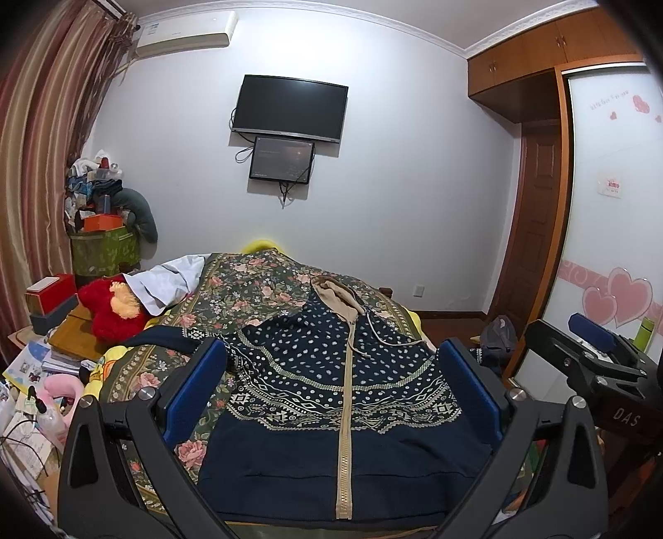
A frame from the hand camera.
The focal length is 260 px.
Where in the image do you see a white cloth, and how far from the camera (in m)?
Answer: <166, 278>, 0.76 meters
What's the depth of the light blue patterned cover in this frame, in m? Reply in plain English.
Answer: This photo doesn't show any light blue patterned cover.
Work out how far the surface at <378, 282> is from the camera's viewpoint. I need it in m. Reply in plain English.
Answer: Approximately 2.02 meters.
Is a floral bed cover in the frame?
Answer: Yes.
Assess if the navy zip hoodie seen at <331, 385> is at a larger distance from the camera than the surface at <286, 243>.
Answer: No.
